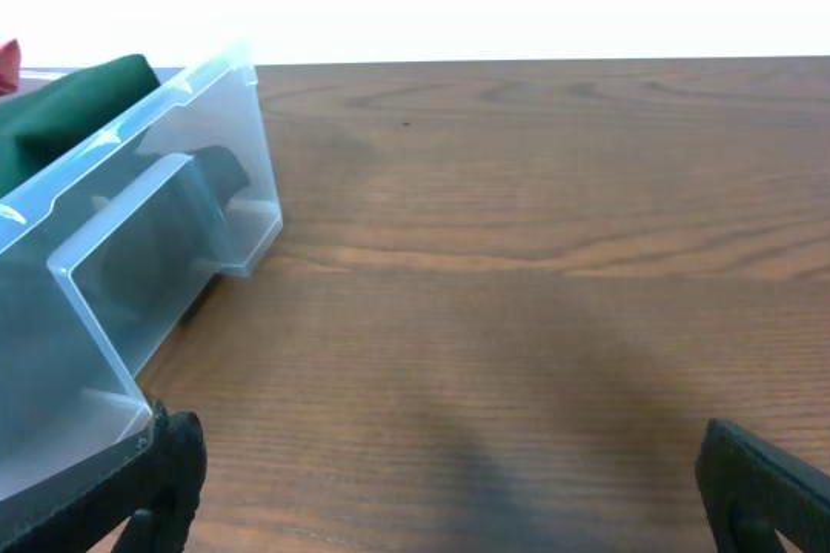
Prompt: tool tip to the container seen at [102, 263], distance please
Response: 8.6 inches.

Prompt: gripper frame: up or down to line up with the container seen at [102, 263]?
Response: Down.

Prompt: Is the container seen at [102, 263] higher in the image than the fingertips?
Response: Yes.

